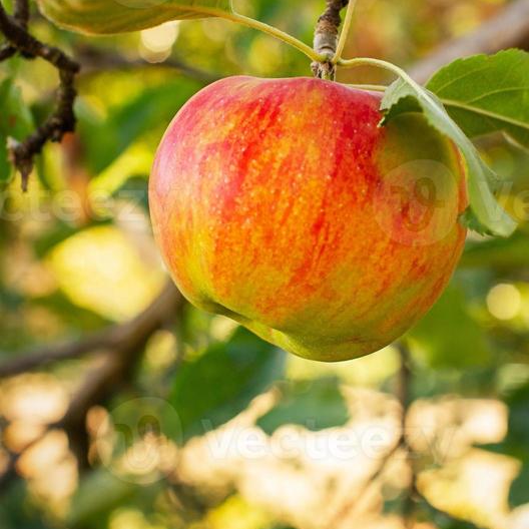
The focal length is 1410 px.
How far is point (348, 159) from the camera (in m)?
0.344
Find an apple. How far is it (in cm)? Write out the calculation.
Pixel: (309, 212)
Endpoints: (155, 158), (456, 263)
Apparent size = √((456 − 155)² + (263 − 158)²) = 319 px
True size ≈ 7.9 cm
Distance from the camera = focal length × true size ÷ apparent size = 1410 × 7.9 ÷ 319 = 34.9 cm
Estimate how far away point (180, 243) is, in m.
0.359
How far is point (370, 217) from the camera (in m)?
0.344
